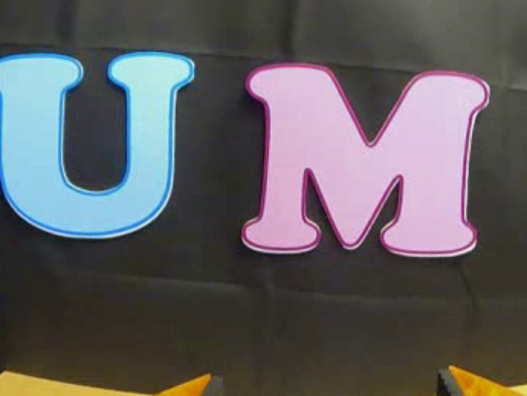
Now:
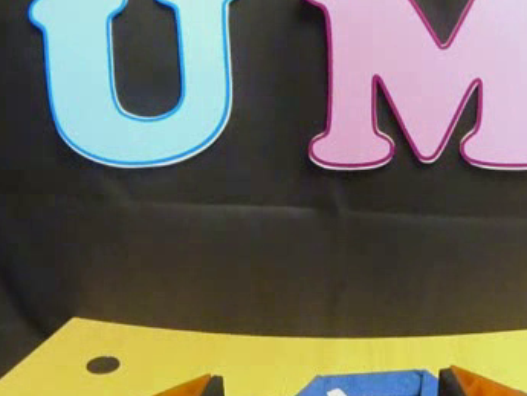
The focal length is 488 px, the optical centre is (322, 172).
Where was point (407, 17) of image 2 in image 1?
[339, 116]
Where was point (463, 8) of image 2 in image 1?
[391, 110]
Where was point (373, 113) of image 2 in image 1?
[303, 203]
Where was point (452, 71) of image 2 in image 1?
[377, 167]
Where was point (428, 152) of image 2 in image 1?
[351, 239]
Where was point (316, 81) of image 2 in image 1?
[253, 171]
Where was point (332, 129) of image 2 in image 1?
[264, 215]
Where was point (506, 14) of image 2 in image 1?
[429, 117]
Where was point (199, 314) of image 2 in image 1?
[128, 378]
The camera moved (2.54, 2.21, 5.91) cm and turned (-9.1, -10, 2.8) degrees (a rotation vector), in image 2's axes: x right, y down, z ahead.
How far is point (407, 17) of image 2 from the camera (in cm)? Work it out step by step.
In image 1: (339, 116)
Lens distortion: too large to triangulate
Depth by eye ≈ 59.6 cm
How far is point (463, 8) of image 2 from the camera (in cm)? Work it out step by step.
In image 1: (391, 110)
Lens distortion: too large to triangulate
Depth by eye ≈ 58.9 cm
